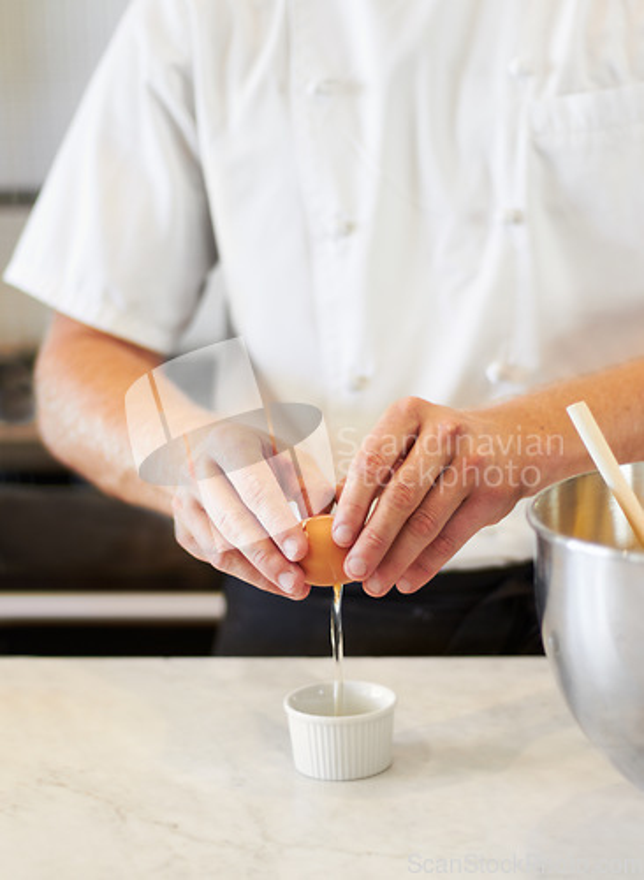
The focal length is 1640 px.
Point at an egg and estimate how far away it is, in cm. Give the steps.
Pixel: (322, 553)
Endpoints: (315, 516), (328, 585)
Size in the image = sqrt((328 - 315)**2 + (585 - 516)**2) = 70 px
Actual size ~ 4.3 cm
Depth = focal length * actual size / size in the image = 1640 * 4.3 / 70 = 100.7 cm
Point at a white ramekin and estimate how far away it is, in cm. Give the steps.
Pixel: (343, 731)
Endpoints: (291, 731), (393, 729)
Size in the image = sqrt((393 - 291)**2 + (731 - 729)**2) = 102 px
Actual size ~ 6.5 cm
Depth = focal length * actual size / size in the image = 1640 * 6.5 / 102 = 104.5 cm
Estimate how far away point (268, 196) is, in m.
1.379
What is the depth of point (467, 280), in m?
1.355
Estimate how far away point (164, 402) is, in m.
1.062
